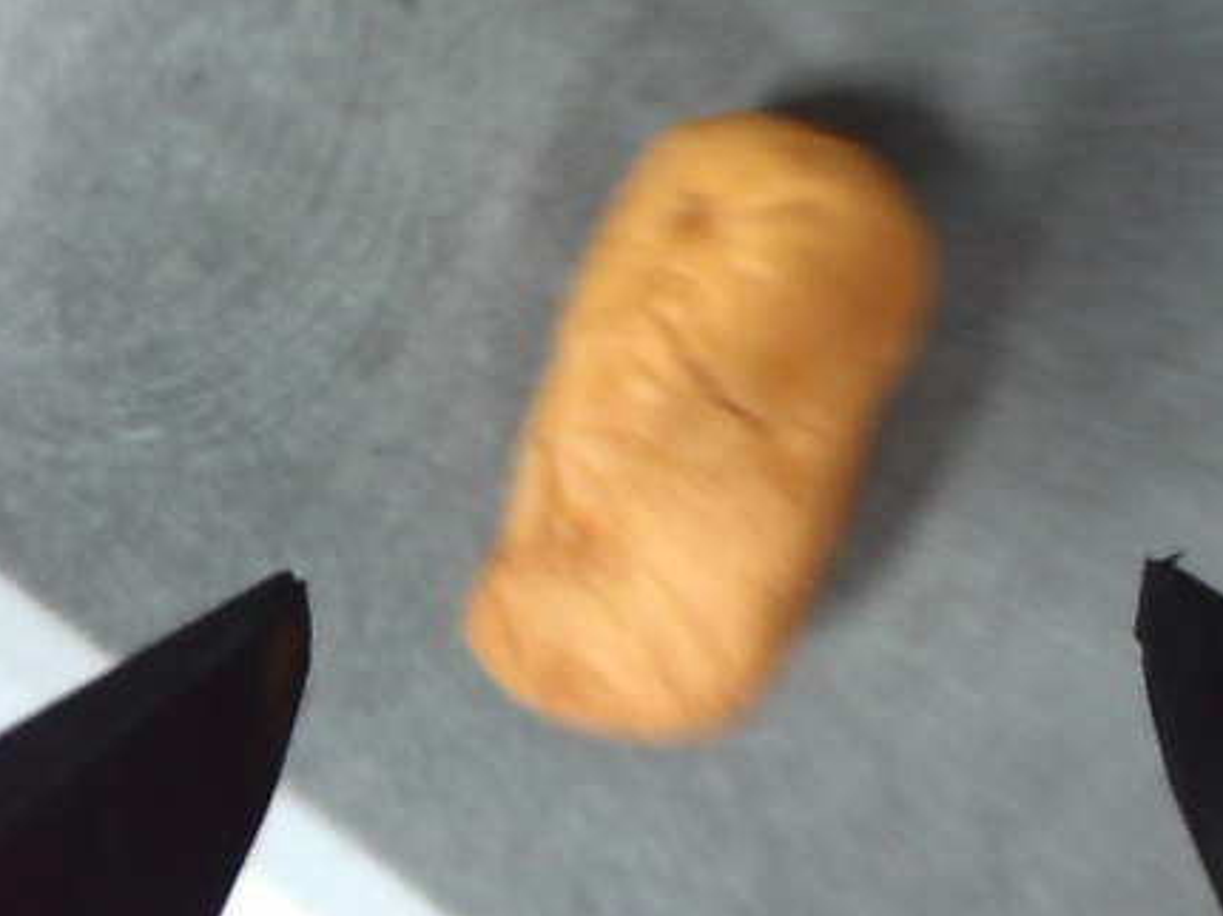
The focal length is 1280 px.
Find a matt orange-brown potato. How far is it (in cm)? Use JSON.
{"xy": [746, 294], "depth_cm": 16.6}
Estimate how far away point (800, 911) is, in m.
0.208
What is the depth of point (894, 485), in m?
0.200
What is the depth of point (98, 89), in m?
0.234
